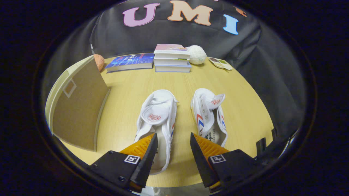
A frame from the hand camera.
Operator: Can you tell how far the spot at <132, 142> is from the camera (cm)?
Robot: It's about 16.9 cm away.
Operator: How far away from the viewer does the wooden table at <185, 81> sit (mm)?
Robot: About 354 mm.
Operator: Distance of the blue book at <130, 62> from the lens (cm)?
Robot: Maybe 36.7 cm.
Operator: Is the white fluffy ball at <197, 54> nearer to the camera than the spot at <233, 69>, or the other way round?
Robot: The white fluffy ball at <197, 54>.
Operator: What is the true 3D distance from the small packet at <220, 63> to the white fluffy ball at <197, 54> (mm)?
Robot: Around 245 mm, point to point.
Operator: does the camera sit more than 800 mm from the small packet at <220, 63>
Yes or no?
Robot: no
